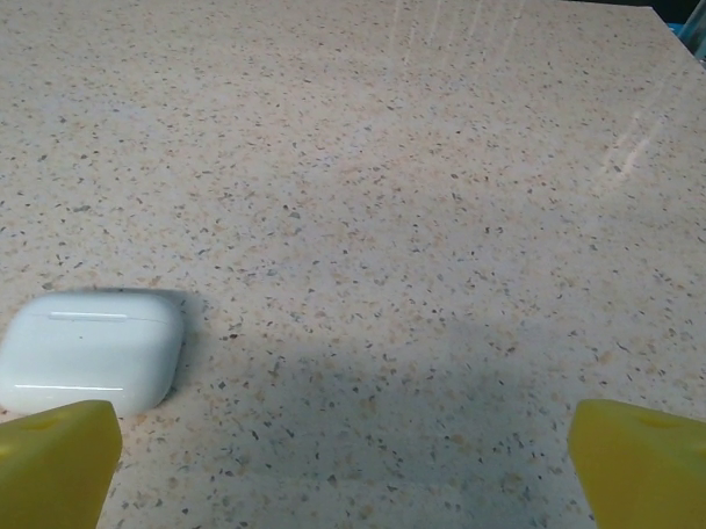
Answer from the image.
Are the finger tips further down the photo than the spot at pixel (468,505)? No.
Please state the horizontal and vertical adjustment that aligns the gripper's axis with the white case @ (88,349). Shift 84 millimeters left and 22 millimeters down.
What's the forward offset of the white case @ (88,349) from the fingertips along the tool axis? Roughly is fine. Roughly 52 millimeters.
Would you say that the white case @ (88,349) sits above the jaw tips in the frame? Yes.
